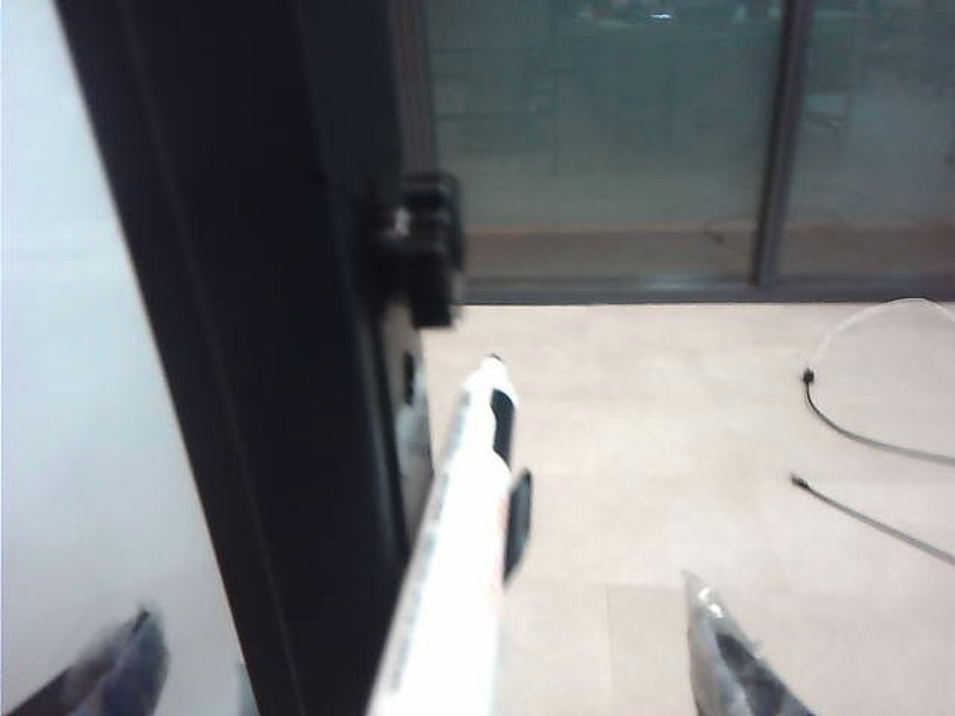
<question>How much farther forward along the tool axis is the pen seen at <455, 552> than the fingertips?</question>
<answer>Around 0.011 metres to go.</answer>
